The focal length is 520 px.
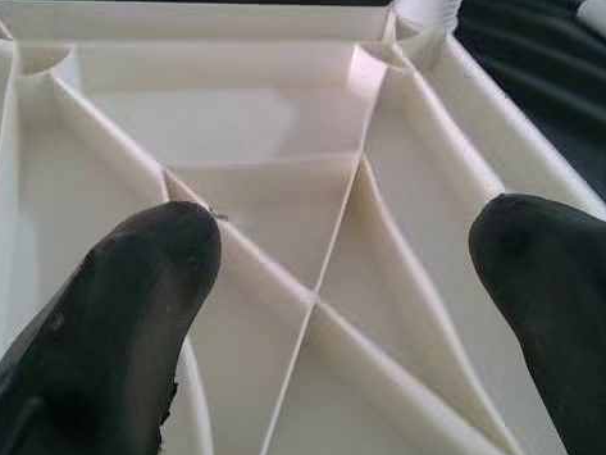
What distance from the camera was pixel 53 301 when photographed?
2.69 inches

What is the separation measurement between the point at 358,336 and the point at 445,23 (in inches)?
9.97

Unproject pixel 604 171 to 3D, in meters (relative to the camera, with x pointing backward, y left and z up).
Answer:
(-0.395, -0.231, 0.043)

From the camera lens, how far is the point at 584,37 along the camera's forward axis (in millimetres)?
569

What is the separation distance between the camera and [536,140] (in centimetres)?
29.7

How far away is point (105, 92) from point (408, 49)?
0.675 feet

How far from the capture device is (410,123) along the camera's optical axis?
33.6cm

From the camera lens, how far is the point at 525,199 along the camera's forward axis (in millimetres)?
92

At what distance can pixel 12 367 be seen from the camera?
6.2 centimetres

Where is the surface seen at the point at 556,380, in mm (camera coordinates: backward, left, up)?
(-77, -37, -22)

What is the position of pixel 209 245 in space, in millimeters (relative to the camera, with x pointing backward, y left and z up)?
(-94, 17, -3)

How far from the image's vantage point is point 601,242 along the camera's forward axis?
73 mm

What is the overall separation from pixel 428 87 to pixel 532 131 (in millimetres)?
73

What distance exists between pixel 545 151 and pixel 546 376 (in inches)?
9.56

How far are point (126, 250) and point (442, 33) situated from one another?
34.6 centimetres

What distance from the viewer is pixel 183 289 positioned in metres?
0.085

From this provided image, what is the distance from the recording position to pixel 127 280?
0.070 meters

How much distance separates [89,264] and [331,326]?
147 millimetres
